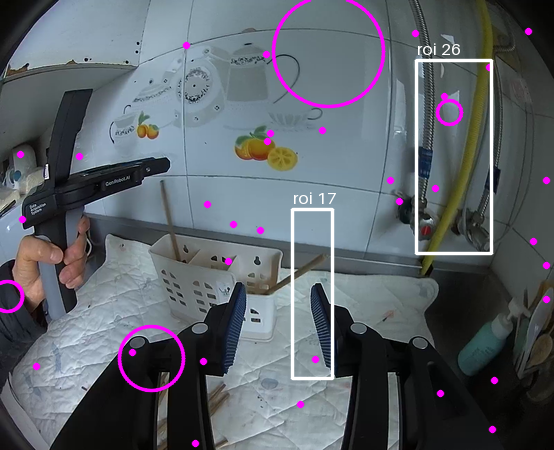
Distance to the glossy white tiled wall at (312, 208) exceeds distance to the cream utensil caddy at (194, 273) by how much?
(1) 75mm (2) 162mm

(1)

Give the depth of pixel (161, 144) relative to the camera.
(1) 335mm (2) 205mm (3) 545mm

(1)

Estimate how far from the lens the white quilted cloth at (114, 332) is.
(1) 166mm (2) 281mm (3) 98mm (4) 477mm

(2)

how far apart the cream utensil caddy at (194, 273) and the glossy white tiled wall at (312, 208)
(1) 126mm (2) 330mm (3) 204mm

(3)

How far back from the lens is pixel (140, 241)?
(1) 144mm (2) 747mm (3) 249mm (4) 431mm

(4)

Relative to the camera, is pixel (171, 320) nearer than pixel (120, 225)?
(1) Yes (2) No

(1)

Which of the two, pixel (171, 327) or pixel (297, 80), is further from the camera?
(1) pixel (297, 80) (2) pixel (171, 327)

(2)

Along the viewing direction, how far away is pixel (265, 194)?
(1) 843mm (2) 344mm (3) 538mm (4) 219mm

(2)

